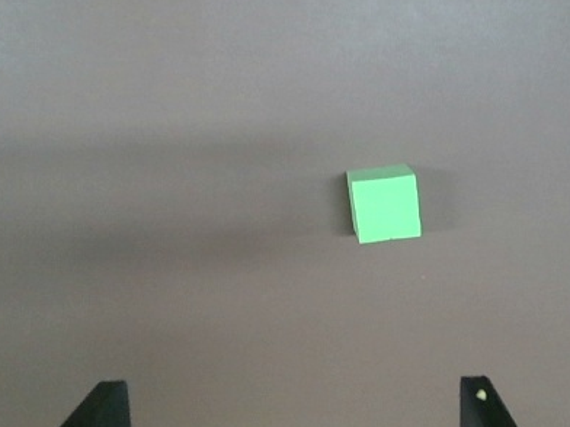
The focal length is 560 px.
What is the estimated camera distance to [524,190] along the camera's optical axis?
0.559 m

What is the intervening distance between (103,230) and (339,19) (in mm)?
322

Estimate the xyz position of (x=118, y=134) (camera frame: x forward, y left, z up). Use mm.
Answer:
(574, 165, 80)

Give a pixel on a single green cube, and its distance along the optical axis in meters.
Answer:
(384, 204), 0.516 meters

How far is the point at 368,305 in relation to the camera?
23.79 inches

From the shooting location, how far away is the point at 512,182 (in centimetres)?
55.8

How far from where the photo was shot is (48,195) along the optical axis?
0.596 metres

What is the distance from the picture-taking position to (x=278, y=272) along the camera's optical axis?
60.1 cm

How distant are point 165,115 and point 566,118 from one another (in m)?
0.401

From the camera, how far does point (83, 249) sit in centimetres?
60.9

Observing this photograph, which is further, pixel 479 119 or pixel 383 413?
pixel 383 413

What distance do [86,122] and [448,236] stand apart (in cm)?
38.5

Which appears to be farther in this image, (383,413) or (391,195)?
(383,413)

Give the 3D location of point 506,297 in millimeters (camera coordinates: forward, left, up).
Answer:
(591, -238, -90)

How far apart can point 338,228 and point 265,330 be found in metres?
0.138

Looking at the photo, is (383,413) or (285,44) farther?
(383,413)

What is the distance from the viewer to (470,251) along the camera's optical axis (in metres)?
0.581

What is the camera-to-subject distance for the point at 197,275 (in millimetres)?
608
